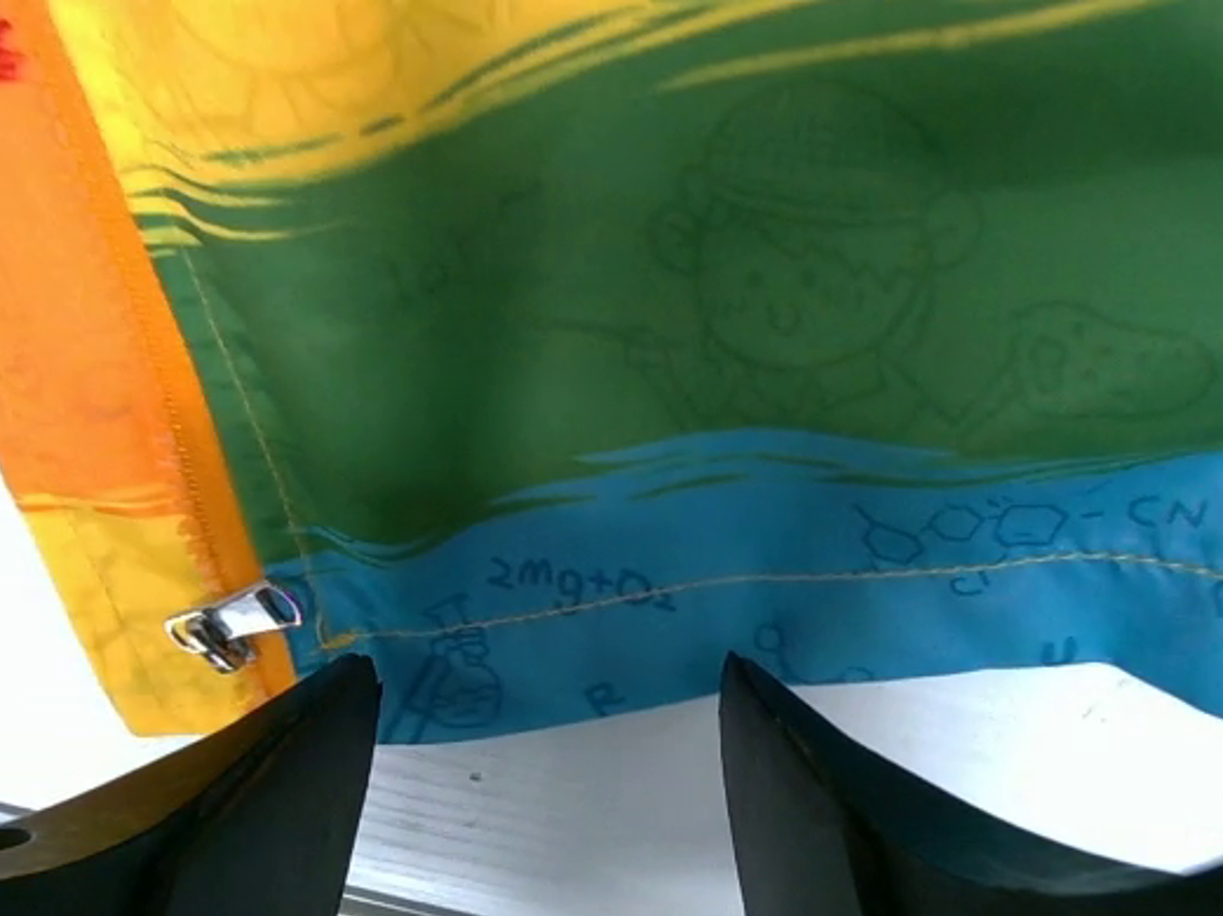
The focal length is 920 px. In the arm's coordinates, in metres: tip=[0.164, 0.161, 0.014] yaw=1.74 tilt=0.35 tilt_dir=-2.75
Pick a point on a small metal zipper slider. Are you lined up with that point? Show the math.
Small metal zipper slider: at (212, 632)
Spot straight below the gripper: (546, 680)
Gap right in the image ≈ -0.056 m
Gap up in the image ≈ 0.004 m
Image right, in the arm's axes = (cos(yaw), sin(yaw)) = (cos(1.74), sin(1.74)) = (-0.168, 0.986)
Image up, in the arm's axes = (-sin(yaw), cos(yaw)) = (-0.986, -0.168)
Move = gap right · image right + gap up · image up = -0.056 · (-0.168, 0.986) + 0.004 · (-0.986, -0.168) = (0.005, -0.056) m
Target = tip + move = (0.164, 0.161) + (0.005, -0.056) = (0.169, 0.105) m
Distance to move = √(0.005² + (-0.056)²) = 0.056 m
Lined up (within 0.02 m)? 0.056 ≥ 0.02, so no
